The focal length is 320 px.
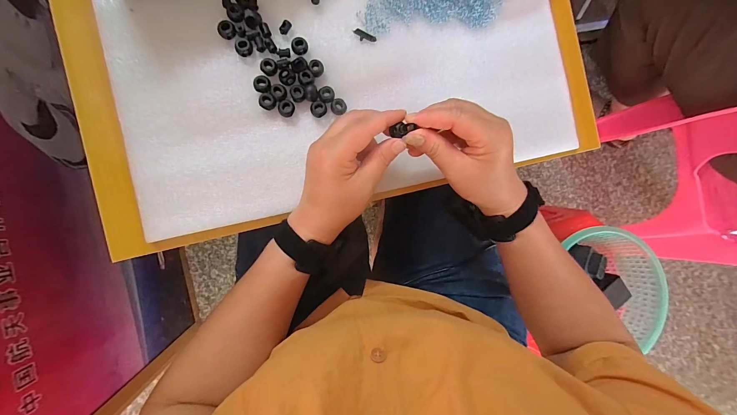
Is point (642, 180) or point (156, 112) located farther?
point (642, 180)

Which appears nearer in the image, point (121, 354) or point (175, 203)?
point (175, 203)

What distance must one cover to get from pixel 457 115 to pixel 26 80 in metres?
0.559

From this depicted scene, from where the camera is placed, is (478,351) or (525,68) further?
(525,68)

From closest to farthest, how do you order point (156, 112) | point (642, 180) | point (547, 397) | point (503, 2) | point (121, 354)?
point (547, 397), point (156, 112), point (503, 2), point (121, 354), point (642, 180)

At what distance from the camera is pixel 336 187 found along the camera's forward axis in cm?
28.9

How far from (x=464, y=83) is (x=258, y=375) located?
1.238 feet

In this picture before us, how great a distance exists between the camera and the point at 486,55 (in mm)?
389

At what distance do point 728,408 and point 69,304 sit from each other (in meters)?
1.662

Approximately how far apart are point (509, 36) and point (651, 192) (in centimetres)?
91.2

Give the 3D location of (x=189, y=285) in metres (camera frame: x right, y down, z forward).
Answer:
(-0.434, 0.189, 0.768)

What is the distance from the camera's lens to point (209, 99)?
33.5 centimetres

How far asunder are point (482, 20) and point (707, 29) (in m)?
0.488

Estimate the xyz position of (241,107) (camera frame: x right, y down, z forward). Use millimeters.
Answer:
(-137, -108, 342)

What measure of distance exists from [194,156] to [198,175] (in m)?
0.021

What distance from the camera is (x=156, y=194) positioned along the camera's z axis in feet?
1.061

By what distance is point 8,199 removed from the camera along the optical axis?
0.366m

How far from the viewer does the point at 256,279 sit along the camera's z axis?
1.036 ft

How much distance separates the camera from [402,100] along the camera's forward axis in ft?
1.199

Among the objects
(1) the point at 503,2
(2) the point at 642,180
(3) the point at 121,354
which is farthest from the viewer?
(2) the point at 642,180

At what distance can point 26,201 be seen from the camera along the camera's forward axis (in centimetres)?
38.7

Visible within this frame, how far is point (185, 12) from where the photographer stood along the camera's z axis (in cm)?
32.9

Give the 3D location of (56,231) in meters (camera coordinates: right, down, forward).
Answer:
(-0.420, 0.032, 0.426)
